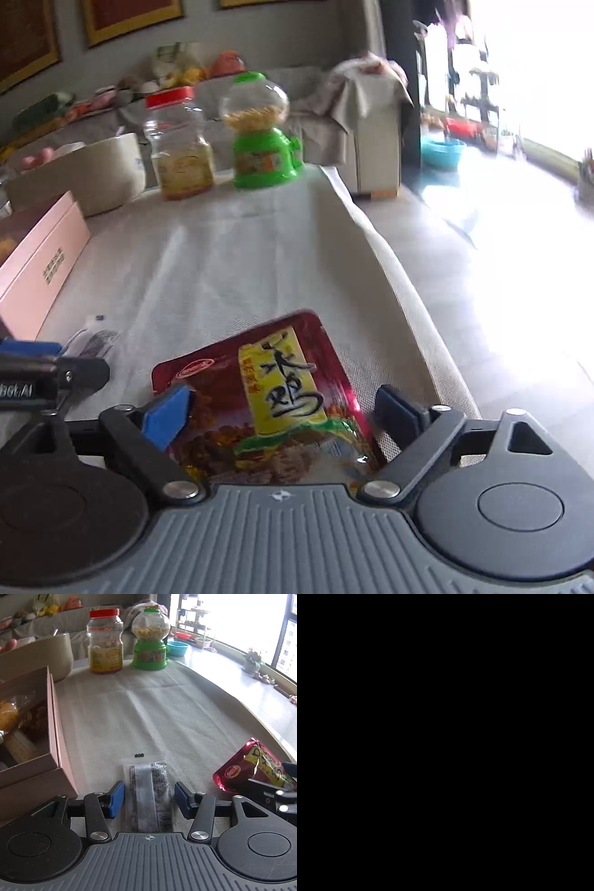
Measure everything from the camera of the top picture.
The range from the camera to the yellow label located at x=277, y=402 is 11.4cm.
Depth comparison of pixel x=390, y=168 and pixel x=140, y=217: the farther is pixel x=390, y=168.
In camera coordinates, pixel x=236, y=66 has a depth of 172.0cm.
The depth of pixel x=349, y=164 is 151.8cm.
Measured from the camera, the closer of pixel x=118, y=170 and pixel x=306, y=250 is pixel x=306, y=250.
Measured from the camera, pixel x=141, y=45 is 158.5cm away.
